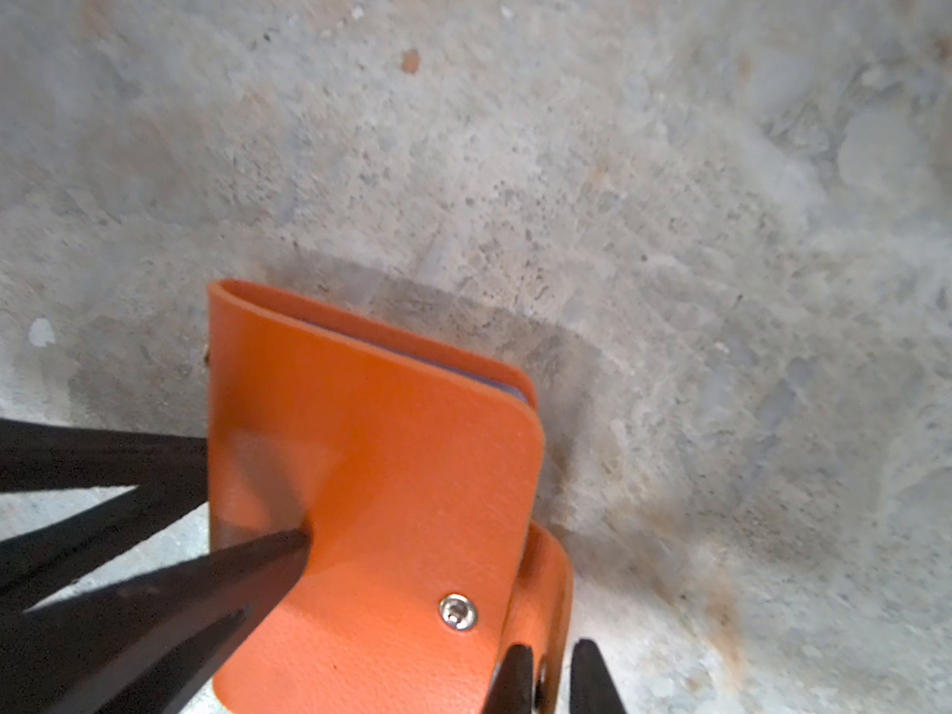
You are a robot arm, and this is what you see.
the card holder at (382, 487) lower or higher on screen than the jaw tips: higher
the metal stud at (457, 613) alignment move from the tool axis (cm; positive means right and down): (-1.7, -0.3)
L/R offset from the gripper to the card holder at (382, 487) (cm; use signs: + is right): -3.1
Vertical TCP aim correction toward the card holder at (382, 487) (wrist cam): up
